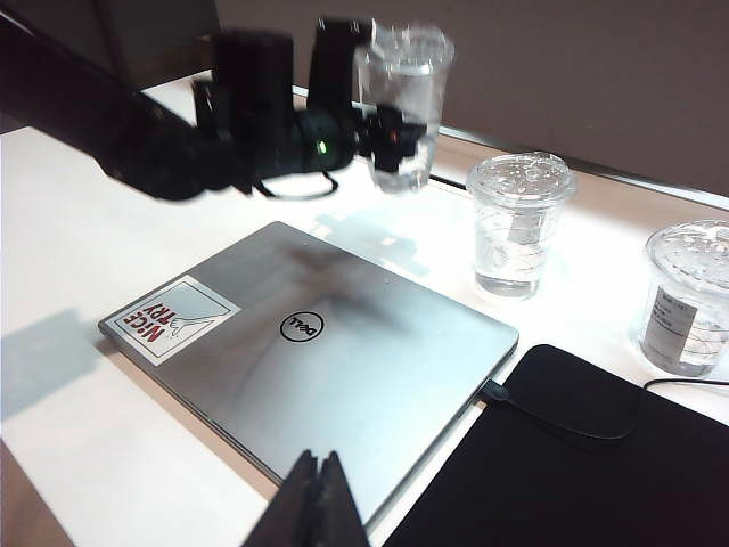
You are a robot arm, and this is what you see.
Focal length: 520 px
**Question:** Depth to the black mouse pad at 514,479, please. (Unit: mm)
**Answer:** approximately 361 mm

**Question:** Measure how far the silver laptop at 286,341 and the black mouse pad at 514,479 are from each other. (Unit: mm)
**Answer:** approximately 216 mm

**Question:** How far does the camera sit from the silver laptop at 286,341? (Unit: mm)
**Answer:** approximately 460 mm

